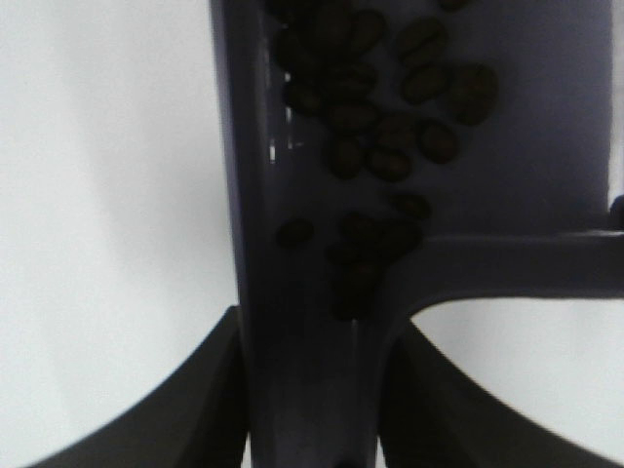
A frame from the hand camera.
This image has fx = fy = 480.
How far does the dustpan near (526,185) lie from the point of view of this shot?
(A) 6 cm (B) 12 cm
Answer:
B
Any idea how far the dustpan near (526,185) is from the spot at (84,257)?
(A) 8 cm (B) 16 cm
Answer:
B
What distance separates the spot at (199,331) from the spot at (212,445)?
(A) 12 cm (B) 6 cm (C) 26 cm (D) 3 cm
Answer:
A
